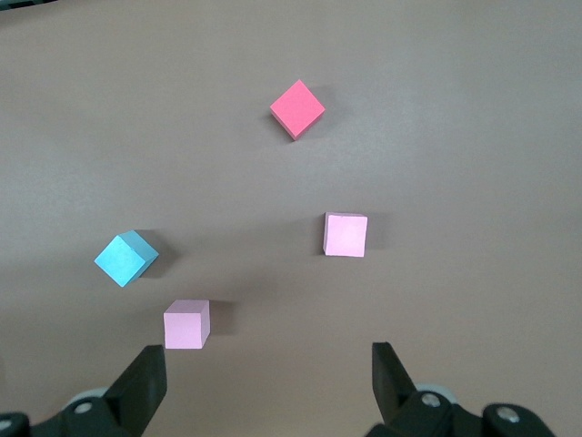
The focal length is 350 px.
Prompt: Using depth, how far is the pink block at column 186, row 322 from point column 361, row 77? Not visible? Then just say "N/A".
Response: 48.1 cm

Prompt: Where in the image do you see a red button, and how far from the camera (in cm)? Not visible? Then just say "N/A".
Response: N/A

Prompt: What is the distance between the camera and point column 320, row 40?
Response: 56.1 cm

